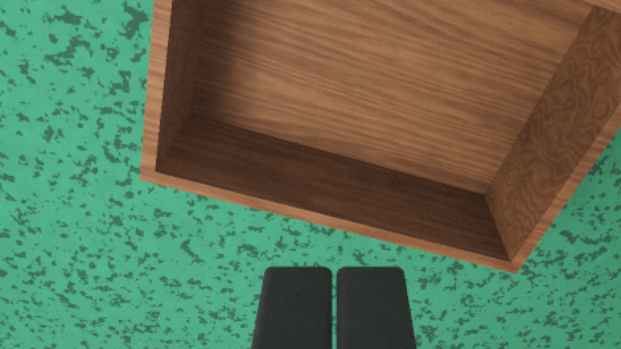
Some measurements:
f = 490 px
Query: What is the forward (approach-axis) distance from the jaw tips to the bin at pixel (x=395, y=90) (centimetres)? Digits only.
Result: 18.0
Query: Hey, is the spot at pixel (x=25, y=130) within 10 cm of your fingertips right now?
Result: No
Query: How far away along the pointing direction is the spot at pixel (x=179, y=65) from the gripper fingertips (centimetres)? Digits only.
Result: 14.2
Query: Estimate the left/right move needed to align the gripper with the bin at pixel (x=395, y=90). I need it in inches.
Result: 1.2 right
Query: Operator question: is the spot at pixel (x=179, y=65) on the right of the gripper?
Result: No
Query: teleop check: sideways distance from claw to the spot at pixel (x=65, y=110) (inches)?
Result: 5.8 left
